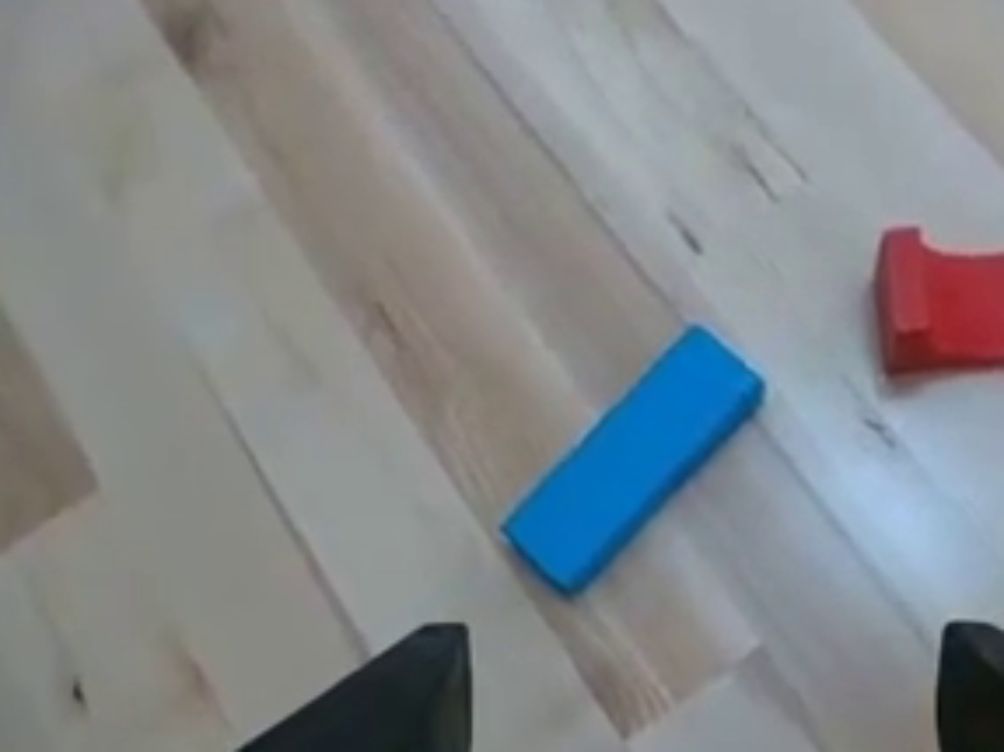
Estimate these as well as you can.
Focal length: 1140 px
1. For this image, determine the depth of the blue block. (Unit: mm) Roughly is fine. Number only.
296
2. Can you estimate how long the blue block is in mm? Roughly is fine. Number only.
77
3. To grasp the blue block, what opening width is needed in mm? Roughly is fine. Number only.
27
